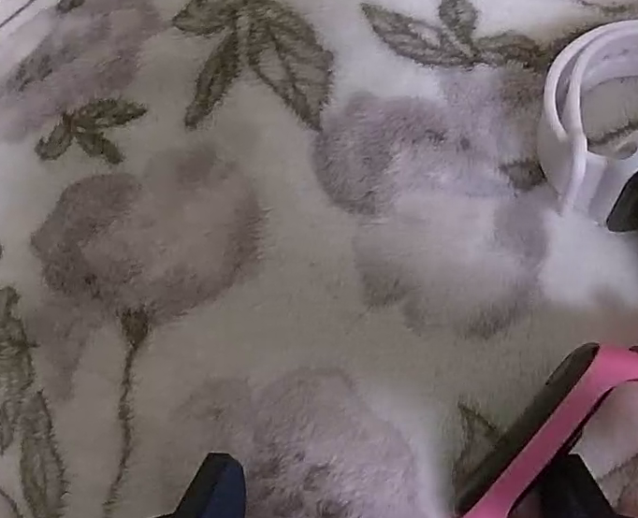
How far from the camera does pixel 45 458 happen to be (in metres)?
0.130

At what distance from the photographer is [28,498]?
0.129 metres

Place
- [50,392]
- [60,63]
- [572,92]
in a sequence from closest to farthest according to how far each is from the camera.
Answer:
[572,92]
[50,392]
[60,63]

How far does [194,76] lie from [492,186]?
0.276ft

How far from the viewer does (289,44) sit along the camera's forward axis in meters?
0.147

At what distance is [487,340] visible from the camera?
0.389 ft

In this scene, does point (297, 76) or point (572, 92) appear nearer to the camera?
point (572, 92)

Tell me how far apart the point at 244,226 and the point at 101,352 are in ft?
0.155

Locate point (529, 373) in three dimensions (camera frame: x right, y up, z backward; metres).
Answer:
(0.045, -0.024, -0.115)

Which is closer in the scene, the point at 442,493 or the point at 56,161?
the point at 442,493

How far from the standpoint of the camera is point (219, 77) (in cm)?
14.8

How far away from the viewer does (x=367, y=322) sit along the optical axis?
4.90 inches

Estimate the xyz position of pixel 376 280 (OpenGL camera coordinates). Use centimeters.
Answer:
(1.3, -0.5, -12.6)

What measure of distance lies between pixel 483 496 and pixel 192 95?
12.1 cm

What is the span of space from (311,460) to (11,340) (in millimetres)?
88

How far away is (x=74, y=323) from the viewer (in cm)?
13.8

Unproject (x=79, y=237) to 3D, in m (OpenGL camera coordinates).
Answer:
(-0.064, 0.007, -0.144)

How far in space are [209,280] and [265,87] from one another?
0.052 m

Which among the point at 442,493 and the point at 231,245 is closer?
the point at 442,493

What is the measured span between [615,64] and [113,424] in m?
0.151

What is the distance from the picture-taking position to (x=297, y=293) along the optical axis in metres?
0.129

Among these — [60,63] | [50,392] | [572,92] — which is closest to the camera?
[572,92]

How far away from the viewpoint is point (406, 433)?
117mm
